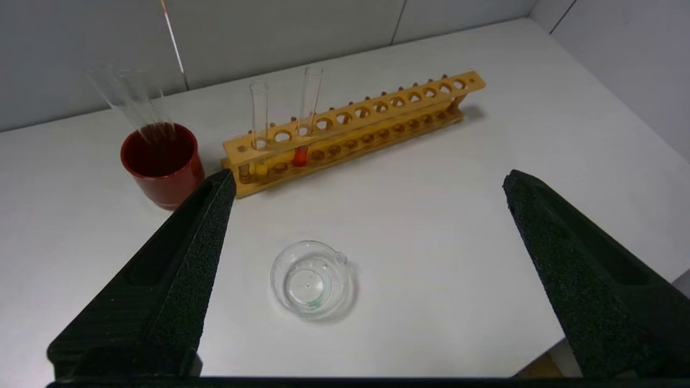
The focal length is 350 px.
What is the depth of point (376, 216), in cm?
50.1
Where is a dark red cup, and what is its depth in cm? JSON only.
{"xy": [161, 162], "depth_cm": 43.8}
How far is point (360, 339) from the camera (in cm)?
41.5
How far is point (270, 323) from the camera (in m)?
0.410
